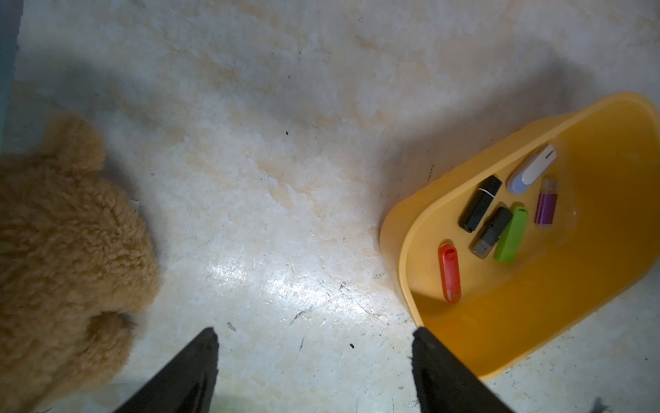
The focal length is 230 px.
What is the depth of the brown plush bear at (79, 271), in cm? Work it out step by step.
Physical size ≈ 17.0 cm
Edge pixels: (79, 118), (79, 389)
Apparent size = 389 − 118 = 271 px
Distance = focal length × physical size ÷ apparent size = 230 × 17.0 ÷ 271 = 14.4 cm
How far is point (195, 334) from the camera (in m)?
0.22
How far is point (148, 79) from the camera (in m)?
0.18
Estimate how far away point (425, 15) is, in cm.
20.5
